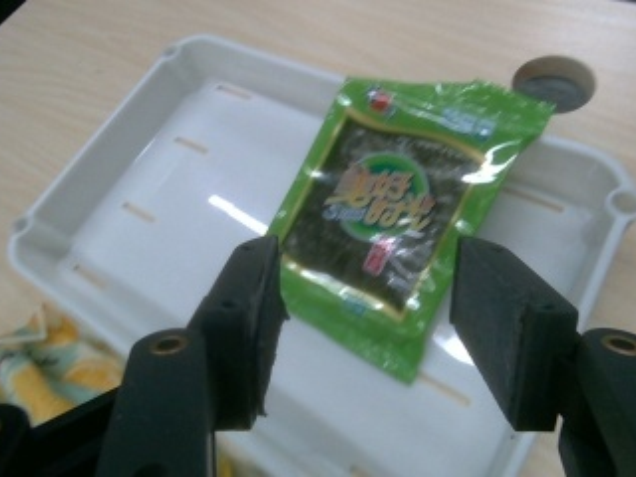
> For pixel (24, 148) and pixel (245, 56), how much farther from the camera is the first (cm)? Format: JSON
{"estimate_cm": 7.5}
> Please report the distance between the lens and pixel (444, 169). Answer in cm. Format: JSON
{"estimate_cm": 22.2}
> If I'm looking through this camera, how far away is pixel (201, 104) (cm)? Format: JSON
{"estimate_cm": 34.4}
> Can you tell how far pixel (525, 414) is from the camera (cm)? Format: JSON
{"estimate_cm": 7.4}
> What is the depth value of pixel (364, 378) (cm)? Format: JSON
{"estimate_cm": 22.8}
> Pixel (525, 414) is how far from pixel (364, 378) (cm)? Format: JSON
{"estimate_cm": 16.0}
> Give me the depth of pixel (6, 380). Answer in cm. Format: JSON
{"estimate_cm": 20.2}
